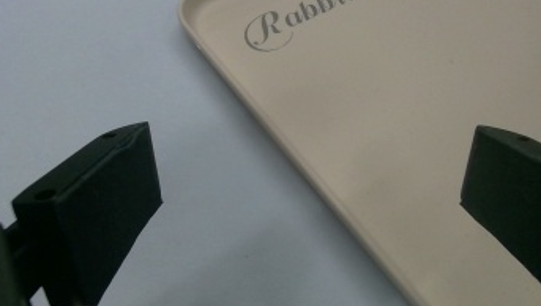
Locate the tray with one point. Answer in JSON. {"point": [442, 115]}
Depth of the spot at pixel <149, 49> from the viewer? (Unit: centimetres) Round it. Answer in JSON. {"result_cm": 20}
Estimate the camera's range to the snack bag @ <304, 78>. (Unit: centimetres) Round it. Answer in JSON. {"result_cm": null}
